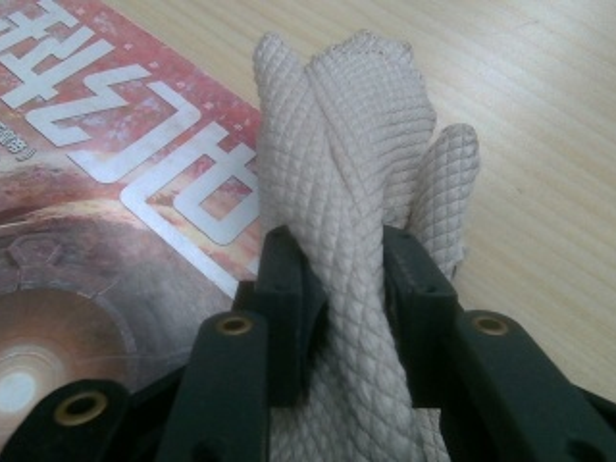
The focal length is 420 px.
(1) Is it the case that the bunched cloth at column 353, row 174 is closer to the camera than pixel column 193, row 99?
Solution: Yes
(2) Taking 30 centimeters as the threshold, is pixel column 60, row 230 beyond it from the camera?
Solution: No
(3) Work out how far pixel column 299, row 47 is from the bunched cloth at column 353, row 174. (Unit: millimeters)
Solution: 102 millimeters
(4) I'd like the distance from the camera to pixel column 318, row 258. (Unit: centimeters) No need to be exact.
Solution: 8 centimeters
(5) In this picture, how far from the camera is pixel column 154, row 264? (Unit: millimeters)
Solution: 111 millimeters
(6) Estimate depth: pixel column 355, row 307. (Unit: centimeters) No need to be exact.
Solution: 7 centimeters
